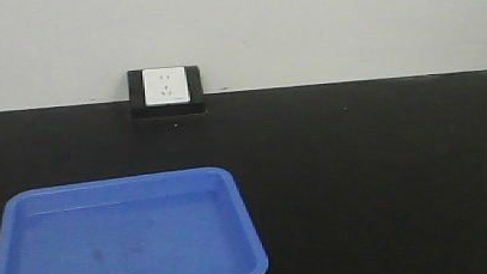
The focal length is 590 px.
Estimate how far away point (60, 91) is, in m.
1.148
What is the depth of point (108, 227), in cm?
84.9
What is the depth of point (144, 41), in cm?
114.3
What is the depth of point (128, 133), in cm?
109.3
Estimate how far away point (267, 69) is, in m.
1.236
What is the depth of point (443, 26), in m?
1.292
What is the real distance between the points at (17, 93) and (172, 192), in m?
0.441
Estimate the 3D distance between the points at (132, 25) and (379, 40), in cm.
52.3
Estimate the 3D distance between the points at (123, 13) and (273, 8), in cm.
29.4
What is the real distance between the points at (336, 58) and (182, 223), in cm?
56.3
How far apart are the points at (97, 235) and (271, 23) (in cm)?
56.6
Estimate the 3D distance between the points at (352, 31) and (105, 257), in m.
0.708
